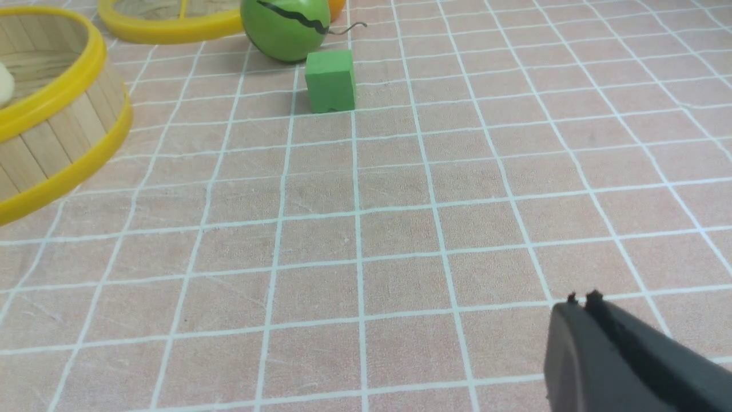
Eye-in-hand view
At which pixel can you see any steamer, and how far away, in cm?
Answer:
column 52, row 131, 33.0 cm
